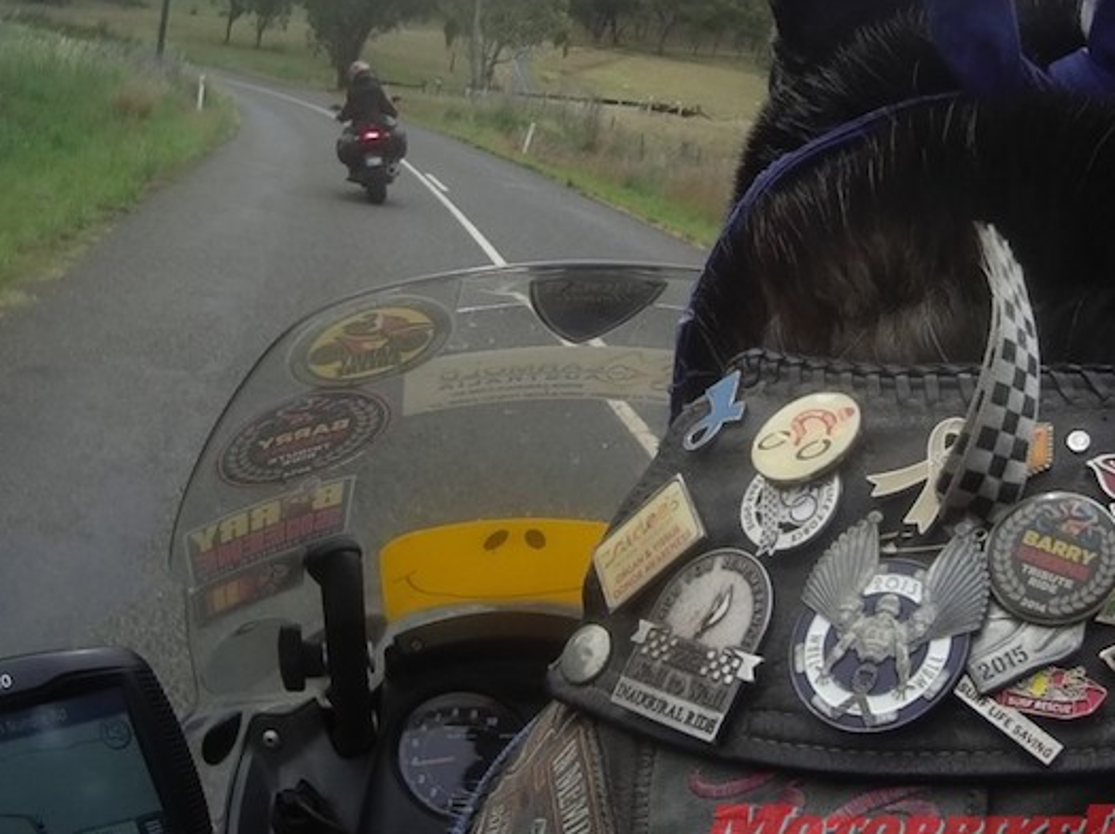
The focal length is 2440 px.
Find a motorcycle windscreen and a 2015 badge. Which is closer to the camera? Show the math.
Motorcycle windscreen: pixel (423, 459), depth ≈ 128.3 cm
2015 badge: pixel (884, 631), depth ≈ 75.6 cm
Comparison: 75.6 < 128.3
Closer to the camera: 2015 badge
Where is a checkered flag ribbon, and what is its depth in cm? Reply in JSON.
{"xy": [997, 397], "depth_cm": 76.7}
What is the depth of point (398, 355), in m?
1.299
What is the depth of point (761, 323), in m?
0.919
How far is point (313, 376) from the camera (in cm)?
130.2
